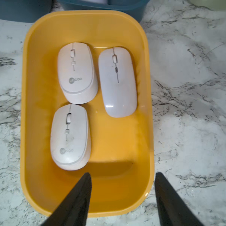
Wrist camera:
What two moves in the plane at right angles to the fingers would put the TCP in line with the yellow box @ <85, 19> (centimeters)?
Slide 5.5 cm left and 11.4 cm up.
How much does the wrist need to advance for the fingertips to be even with the yellow box @ <85, 19> (centimeters)?
14.1 cm from the fingertips.
